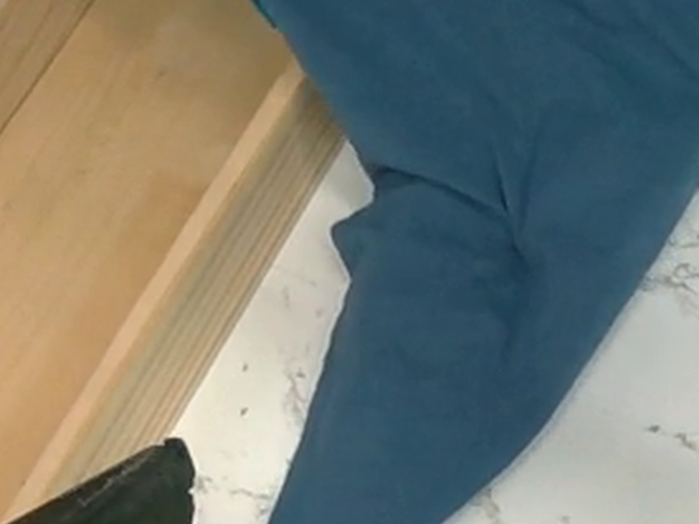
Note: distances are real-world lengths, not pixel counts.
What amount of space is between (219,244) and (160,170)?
106 millimetres

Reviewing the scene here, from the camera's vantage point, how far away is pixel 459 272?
0.45 metres

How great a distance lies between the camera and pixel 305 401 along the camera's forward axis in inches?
18.83

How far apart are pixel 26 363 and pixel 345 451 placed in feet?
0.69

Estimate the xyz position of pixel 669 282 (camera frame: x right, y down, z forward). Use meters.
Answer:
(0.144, 0.009, 0.433)

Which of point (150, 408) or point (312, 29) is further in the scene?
point (150, 408)

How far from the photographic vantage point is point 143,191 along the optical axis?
57.4cm

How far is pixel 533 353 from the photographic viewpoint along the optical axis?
41.2 centimetres

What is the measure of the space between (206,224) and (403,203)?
0.307 feet

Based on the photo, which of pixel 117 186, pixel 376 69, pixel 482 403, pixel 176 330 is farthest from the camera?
pixel 117 186

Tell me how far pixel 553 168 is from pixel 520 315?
65 mm

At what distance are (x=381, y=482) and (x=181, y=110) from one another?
0.904ft

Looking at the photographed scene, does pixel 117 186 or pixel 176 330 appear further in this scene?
pixel 117 186

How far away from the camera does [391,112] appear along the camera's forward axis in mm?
453

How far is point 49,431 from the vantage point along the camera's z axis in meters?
0.52

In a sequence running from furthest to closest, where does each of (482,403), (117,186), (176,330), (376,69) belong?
(117,186), (176,330), (376,69), (482,403)

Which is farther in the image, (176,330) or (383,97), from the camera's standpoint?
(176,330)

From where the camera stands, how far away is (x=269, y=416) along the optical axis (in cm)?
48.2

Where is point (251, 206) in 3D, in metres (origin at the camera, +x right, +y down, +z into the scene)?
(-0.046, -0.026, 0.499)

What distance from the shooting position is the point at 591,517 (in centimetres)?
39.9

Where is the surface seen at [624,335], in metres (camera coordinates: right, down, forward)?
(0.122, 0.033, 0.430)

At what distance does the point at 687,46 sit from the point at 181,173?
288mm

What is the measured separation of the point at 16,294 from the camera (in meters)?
0.57
